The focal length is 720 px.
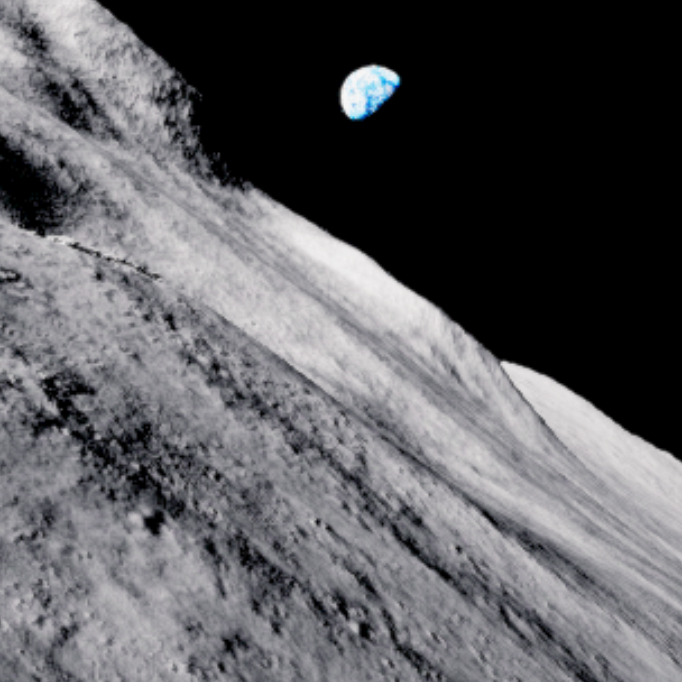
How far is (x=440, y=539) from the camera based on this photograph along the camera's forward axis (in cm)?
3456

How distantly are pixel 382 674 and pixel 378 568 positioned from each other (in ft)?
26.5

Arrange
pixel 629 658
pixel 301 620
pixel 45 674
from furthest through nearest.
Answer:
pixel 629 658, pixel 301 620, pixel 45 674

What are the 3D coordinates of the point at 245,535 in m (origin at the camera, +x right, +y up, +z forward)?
(-2.40, -5.32, 19.78)

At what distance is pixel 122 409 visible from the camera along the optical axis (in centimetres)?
2531

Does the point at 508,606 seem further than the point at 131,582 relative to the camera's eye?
Yes

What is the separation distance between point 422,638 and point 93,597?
10.2m

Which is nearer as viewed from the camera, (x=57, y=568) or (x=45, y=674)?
(x=45, y=674)

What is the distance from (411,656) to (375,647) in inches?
51.9

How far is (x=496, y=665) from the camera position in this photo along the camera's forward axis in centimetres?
2112

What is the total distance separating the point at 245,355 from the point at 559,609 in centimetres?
2587

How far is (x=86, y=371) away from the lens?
2707cm

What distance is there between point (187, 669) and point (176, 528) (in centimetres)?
589

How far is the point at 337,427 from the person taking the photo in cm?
4574

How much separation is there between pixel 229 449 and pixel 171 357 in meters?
9.99

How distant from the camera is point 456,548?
114ft

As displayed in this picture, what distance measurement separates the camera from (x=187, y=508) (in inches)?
763

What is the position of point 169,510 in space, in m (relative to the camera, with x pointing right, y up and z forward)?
(-4.05, -4.29, 18.58)

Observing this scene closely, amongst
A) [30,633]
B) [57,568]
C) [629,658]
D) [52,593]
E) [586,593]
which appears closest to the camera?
[30,633]

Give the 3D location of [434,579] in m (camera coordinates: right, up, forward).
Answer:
(3.69, -9.31, 26.90)

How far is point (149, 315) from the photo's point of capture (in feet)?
141

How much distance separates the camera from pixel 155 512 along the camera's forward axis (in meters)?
18.0

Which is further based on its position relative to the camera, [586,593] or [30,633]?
[586,593]
